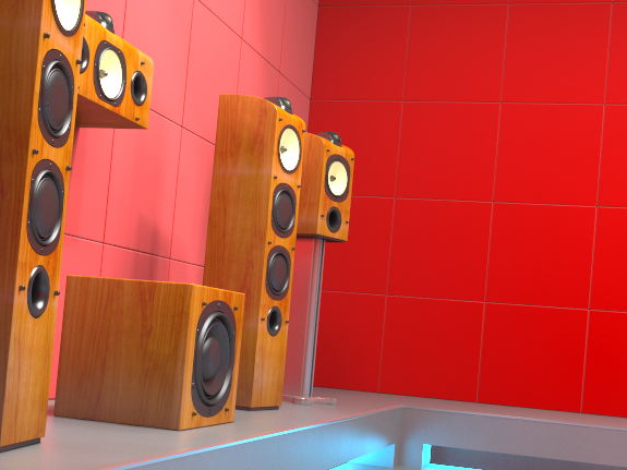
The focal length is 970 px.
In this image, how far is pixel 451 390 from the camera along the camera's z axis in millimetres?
4751

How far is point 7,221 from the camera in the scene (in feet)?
5.78

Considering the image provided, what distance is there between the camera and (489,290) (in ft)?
15.6

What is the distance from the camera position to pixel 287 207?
3.25 metres

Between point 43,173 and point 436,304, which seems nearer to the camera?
point 43,173

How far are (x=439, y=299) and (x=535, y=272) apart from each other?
19.3 inches

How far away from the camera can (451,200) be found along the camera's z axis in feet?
16.0

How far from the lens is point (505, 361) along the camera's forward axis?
15.4 feet

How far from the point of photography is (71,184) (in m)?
2.97

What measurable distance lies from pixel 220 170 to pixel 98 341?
3.25ft

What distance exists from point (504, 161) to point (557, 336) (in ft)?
2.96

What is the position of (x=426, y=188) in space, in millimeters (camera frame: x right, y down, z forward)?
(576, -236, 4922)

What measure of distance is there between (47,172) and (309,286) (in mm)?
1973

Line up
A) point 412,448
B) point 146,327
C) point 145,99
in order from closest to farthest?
point 146,327
point 145,99
point 412,448

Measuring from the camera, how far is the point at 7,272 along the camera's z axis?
1750mm

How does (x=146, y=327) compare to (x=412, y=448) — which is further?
(x=412, y=448)

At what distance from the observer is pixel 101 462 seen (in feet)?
5.60

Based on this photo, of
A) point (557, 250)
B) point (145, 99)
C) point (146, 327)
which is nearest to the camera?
point (146, 327)

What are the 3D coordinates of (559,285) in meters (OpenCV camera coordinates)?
(1.20, 0.24, 4.67)

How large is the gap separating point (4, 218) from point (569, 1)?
3736 millimetres

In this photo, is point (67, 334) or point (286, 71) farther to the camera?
point (286, 71)

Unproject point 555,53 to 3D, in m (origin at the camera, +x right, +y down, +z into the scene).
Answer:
(1.19, -0.89, 4.82)

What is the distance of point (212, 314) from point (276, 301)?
0.75 meters
